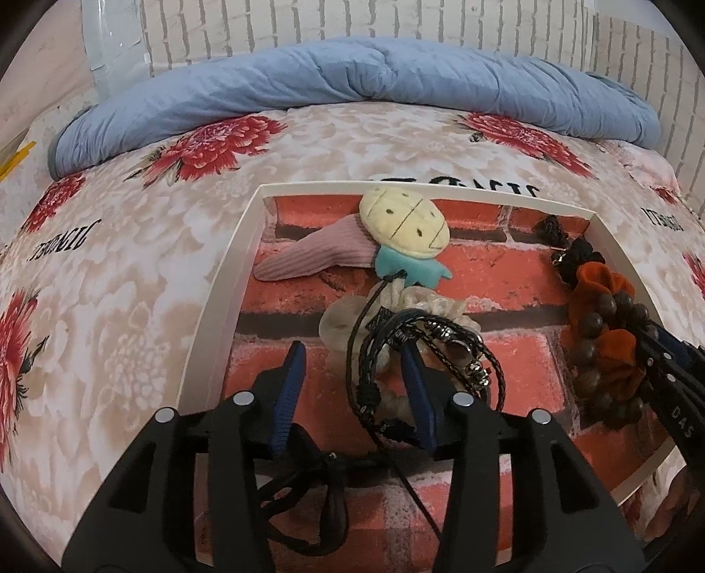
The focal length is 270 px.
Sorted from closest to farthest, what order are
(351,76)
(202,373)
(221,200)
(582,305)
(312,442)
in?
(312,442) → (202,373) → (582,305) → (221,200) → (351,76)

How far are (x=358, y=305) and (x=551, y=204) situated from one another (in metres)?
0.211

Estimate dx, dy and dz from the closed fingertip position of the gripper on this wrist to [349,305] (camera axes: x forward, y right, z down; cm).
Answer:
(1.1, -0.1, -2.2)

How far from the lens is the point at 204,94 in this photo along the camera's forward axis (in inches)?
15.75

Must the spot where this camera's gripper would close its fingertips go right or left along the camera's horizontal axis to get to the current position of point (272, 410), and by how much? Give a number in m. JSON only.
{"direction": "left", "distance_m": 0.024}

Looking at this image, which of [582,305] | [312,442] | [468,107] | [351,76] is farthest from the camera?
[468,107]

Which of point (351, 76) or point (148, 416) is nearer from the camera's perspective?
point (148, 416)

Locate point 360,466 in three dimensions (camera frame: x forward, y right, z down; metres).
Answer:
(0.103, 0.004, 0.084)

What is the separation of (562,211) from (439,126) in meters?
0.270

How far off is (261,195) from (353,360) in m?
0.147

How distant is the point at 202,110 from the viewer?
1.370ft

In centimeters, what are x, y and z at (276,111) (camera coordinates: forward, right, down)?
(45.5, -15.3, -33.9)

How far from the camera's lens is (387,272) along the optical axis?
0.154 m

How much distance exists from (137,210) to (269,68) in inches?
14.99

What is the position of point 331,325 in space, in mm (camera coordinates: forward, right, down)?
(136, -11, 22)

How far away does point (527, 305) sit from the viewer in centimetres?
16.1

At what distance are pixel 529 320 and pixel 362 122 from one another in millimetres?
374

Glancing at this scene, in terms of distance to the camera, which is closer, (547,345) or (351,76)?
(547,345)

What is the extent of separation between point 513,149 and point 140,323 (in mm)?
503

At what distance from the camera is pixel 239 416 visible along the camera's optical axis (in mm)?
67

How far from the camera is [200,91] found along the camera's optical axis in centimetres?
39.8

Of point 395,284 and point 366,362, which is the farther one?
point 395,284

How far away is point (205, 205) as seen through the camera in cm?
24.1

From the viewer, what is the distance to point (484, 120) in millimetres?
443

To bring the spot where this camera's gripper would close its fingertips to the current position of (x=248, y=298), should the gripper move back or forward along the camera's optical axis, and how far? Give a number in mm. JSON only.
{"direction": "forward", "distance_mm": 34}

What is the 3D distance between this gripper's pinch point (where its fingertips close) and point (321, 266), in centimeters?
6.2

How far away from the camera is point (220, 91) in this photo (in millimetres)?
403
